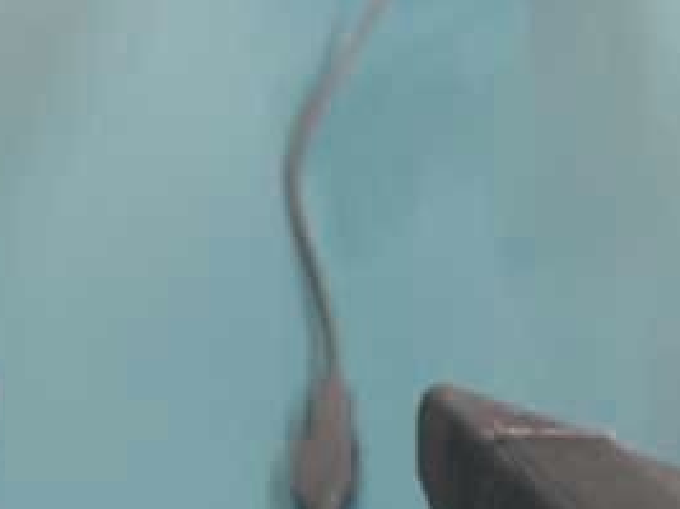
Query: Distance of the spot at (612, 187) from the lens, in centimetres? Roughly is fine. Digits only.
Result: 52
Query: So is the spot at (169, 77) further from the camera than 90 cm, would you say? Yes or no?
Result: No.
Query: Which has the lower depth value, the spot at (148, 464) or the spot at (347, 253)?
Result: spot at (148, 464)
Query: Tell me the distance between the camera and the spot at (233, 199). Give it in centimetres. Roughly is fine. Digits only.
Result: 50
